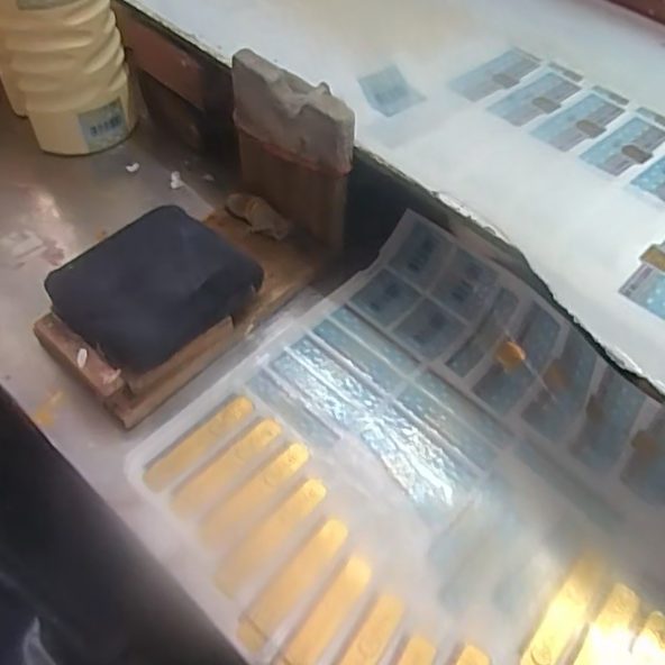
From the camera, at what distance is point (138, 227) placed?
0.50m

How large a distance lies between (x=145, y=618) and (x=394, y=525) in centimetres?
19.7

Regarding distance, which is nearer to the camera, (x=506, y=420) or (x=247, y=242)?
(x=506, y=420)

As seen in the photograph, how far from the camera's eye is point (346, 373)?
506 millimetres

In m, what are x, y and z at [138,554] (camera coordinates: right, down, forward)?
(-0.150, 0.172, 0.488)

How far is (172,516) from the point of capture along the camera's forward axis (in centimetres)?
43.1

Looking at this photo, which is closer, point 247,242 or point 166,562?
point 166,562

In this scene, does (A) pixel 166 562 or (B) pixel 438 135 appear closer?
(A) pixel 166 562

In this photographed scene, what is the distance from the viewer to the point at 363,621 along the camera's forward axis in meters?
0.39

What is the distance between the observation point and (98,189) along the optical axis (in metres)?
0.61

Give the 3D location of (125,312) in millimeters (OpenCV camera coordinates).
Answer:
(-152, -14, 461)

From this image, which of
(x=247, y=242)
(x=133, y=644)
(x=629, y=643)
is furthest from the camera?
(x=247, y=242)

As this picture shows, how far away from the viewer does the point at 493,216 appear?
0.44 meters

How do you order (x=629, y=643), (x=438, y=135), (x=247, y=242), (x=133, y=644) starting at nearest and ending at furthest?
(x=629, y=643), (x=133, y=644), (x=438, y=135), (x=247, y=242)

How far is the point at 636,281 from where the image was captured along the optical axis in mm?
405

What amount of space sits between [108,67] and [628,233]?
1.572 ft

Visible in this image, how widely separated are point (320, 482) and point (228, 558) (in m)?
0.08

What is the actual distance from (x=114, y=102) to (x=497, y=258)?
0.40 meters

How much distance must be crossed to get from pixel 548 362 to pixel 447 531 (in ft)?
0.51

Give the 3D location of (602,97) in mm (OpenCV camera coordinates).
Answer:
(233, -203, 544)

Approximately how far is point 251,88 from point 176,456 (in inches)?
11.39

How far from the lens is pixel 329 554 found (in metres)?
0.42

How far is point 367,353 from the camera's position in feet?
1.70
